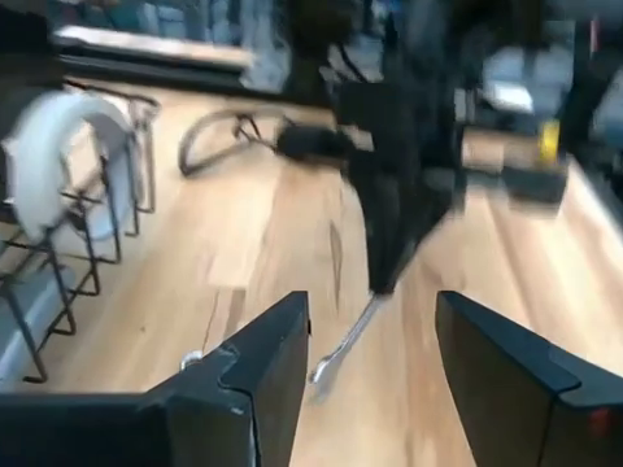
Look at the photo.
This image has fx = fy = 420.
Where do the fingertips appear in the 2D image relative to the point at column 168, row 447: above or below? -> In the 2D image, the fingertips are above the point at column 168, row 447.
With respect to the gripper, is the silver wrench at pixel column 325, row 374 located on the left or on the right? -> Left, as far as I can tell.
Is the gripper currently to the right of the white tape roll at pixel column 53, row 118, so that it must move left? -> yes
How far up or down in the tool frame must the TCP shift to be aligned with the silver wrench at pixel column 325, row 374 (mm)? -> Go 124 mm down.
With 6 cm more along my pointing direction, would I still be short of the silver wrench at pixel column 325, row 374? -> yes
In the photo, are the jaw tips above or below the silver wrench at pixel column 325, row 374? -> In the photo, the jaw tips are above the silver wrench at pixel column 325, row 374.
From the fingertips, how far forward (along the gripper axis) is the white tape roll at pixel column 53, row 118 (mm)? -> 149 mm in the pointing direction.
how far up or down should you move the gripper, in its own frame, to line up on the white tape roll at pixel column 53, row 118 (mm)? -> Shift 38 mm up.
